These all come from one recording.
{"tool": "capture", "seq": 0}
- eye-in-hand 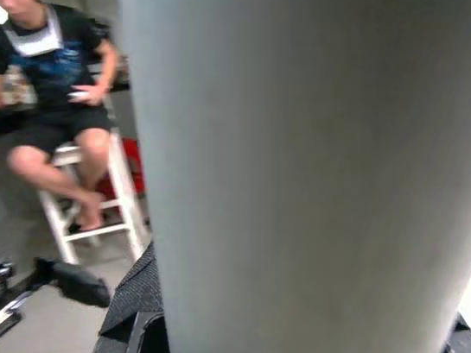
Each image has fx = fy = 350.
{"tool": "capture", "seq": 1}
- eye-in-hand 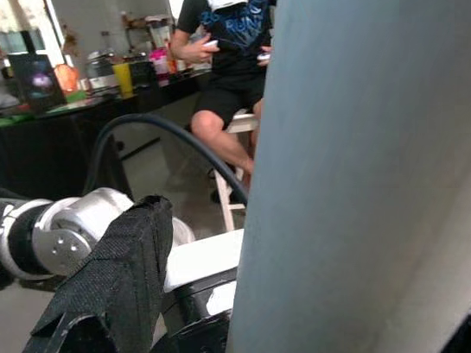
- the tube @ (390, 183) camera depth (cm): 5.2
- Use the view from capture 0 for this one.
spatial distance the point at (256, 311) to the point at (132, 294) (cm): 2.9
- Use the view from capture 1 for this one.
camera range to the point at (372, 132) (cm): 4.9
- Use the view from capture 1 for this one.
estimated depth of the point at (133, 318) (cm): 7.1
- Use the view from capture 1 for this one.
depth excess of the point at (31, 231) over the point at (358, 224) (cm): 21.8
